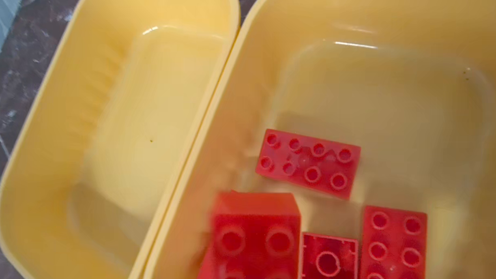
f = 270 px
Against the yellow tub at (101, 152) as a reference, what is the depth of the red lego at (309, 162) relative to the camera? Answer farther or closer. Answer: Closer.
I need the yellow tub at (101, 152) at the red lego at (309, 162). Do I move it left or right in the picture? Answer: Right.
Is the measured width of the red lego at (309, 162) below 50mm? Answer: Yes.
